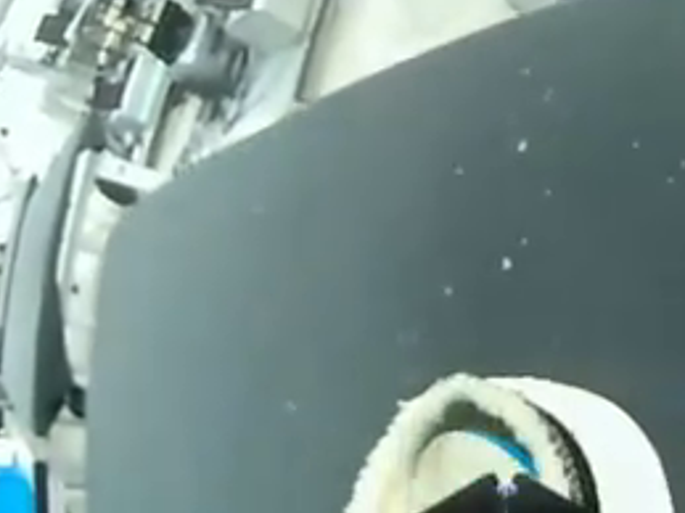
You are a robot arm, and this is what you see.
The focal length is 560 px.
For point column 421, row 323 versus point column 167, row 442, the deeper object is point column 167, row 442.
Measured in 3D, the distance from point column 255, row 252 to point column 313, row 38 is 167 centimeters.
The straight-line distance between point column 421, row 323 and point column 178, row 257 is 26 centimeters.
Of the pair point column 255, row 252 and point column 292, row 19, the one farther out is point column 292, row 19.
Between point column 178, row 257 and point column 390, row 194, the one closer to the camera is point column 390, row 194.
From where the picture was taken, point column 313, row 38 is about 182 centimeters away.
